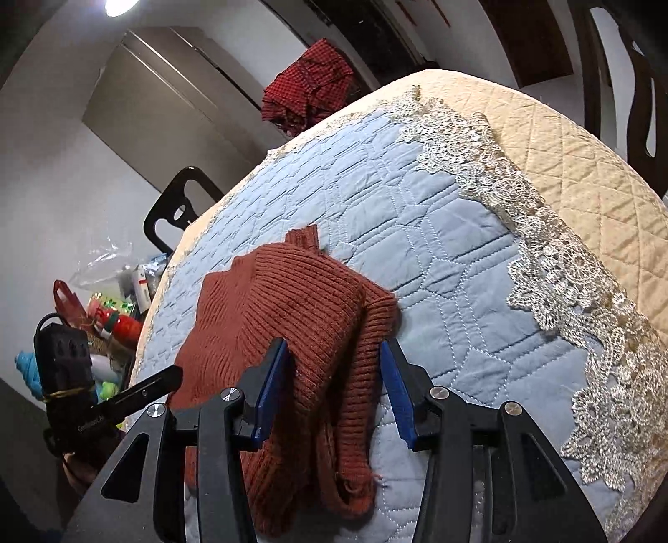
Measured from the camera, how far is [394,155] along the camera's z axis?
0.769 feet

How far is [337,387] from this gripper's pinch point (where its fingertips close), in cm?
2.0

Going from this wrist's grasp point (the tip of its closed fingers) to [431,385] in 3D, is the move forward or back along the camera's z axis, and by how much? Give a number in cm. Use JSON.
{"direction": "back", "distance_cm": 4.8}

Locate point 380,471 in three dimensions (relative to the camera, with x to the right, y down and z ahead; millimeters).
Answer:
(23, 90, 95)

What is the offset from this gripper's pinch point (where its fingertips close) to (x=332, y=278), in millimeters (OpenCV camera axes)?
(-1, -37, 11)

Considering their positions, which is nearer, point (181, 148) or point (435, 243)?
point (435, 243)

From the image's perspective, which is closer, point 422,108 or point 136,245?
point 422,108

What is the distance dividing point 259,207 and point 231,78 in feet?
4.432

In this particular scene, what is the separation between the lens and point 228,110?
94.2 centimetres

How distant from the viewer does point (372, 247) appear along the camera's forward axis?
0.182 metres

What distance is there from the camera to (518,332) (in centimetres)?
9.2

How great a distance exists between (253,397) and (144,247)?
1.328m

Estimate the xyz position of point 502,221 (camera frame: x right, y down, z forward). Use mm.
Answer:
(101, -35, 125)

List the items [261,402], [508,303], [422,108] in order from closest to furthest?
[261,402] < [508,303] < [422,108]

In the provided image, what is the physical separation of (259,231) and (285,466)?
11.52 inches

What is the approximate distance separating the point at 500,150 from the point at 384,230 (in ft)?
0.384

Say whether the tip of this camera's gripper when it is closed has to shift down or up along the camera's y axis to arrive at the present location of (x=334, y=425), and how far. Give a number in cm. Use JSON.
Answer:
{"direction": "down", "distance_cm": 3.2}

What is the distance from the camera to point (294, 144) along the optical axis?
1.654 ft

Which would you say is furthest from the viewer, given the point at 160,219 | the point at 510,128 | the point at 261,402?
the point at 160,219

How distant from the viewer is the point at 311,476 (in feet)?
0.300

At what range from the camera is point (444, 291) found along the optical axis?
13.0 centimetres

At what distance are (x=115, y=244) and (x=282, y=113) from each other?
0.855m

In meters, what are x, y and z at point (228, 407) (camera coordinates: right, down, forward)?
(-0.032, 0.040, 0.069)

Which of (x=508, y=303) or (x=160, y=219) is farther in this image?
(x=160, y=219)

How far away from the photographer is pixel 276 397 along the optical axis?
0.088 meters

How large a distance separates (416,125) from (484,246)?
0.196m

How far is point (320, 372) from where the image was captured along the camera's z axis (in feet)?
0.369
